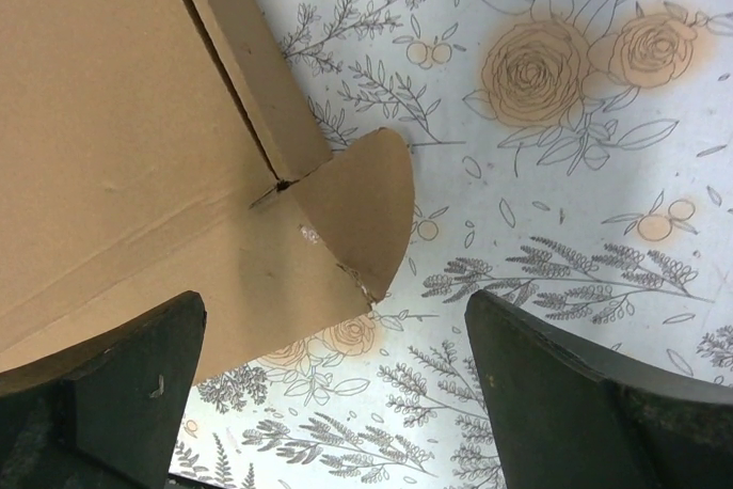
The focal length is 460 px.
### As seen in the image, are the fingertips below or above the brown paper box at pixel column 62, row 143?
The fingertips appear below the brown paper box at pixel column 62, row 143 in the image.

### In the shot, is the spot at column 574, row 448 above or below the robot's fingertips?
The spot at column 574, row 448 appears below the robot's fingertips in the shot.

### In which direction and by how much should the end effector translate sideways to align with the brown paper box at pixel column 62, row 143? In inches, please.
Just about 4.5in left.

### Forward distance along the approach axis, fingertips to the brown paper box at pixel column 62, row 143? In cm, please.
7.2cm ahead.

